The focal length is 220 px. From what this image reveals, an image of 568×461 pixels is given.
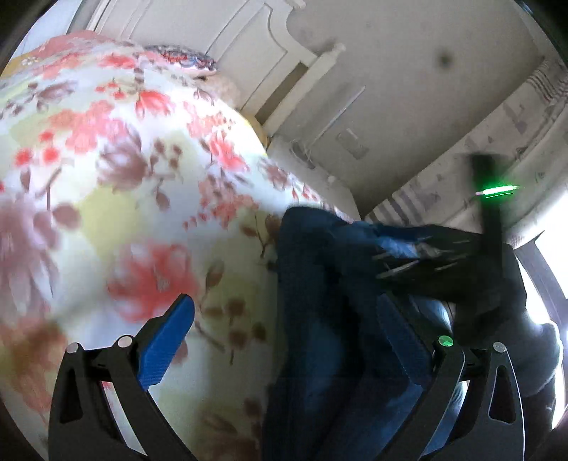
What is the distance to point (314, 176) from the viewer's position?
92.4 centimetres

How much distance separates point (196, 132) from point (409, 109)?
1.08 meters

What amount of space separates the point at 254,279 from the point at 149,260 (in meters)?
0.10

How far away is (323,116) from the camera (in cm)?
92.8

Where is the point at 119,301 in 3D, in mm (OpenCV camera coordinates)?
(-108, 43, 107)

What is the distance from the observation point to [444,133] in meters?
0.88

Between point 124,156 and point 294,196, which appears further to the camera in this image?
point 294,196

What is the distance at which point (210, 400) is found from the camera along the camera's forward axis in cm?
10.8

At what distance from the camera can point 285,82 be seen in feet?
2.66

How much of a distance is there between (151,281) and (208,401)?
9.3 cm

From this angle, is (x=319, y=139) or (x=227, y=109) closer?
(x=227, y=109)

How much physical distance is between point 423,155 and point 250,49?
104.4cm

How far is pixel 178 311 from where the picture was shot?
0.295ft

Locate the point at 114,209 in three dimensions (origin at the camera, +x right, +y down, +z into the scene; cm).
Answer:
(-12.2, -1.8, 12.0)

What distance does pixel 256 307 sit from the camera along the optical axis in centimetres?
18.2

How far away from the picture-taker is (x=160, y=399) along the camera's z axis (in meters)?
0.09

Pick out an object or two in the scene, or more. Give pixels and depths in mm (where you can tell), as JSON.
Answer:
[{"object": "flowered bed", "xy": [116, 199], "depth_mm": 124}, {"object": "dark blue garment", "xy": [319, 337]}]

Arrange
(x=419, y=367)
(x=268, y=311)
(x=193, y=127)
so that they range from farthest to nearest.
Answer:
(x=193, y=127) > (x=268, y=311) > (x=419, y=367)
